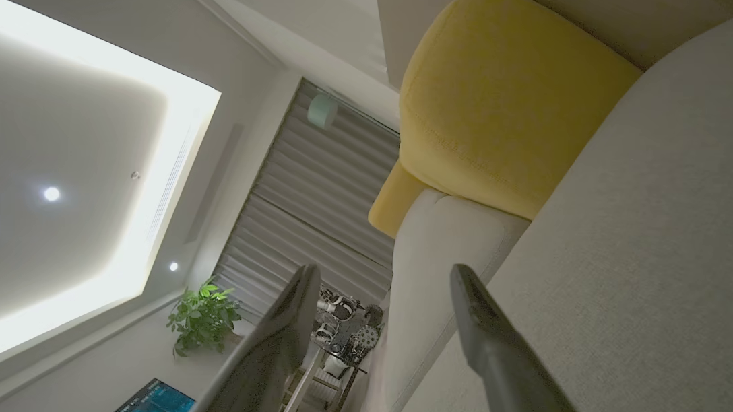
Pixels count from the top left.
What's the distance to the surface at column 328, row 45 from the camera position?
1.94 metres

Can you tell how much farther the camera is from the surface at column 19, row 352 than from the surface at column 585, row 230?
1.94 metres

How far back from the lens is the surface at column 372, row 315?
3.28 metres

